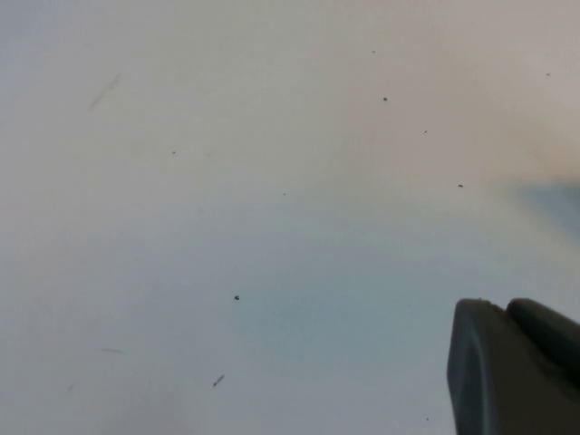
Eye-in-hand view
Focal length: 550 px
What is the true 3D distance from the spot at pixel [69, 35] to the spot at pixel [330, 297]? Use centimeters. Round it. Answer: 35
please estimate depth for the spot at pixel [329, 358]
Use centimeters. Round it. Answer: 26
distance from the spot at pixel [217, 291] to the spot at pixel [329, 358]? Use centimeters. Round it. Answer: 7
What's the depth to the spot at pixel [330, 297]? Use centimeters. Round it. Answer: 28
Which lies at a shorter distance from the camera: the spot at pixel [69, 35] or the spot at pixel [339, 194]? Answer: spot at pixel [339, 194]
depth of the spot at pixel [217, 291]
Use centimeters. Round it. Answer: 29
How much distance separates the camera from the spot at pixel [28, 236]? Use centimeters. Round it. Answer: 33
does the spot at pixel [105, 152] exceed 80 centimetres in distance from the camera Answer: No.
